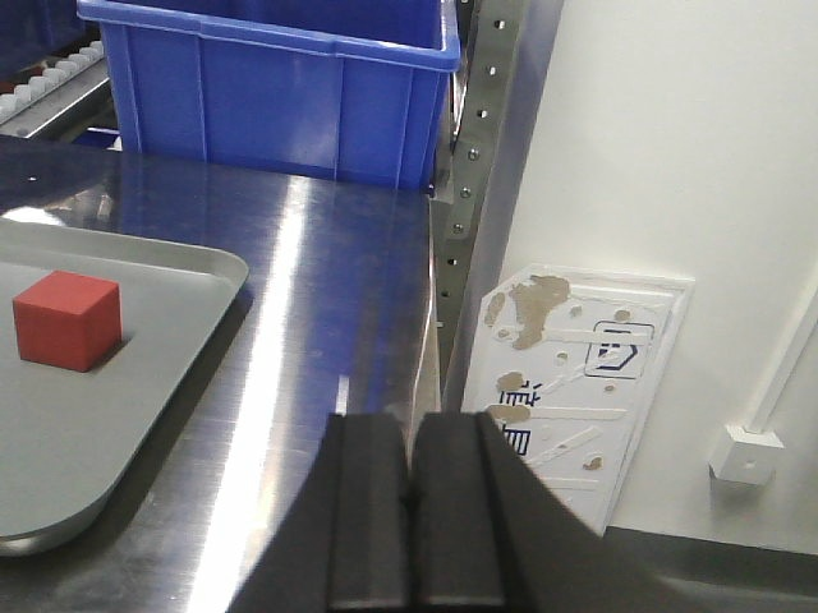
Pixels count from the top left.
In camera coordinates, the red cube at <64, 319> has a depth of 11.9 inches.
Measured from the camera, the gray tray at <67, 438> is 11.0 inches away.
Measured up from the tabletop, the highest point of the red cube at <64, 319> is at 1.7 inches.
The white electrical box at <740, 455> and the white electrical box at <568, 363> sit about 12.5 inches from each other.
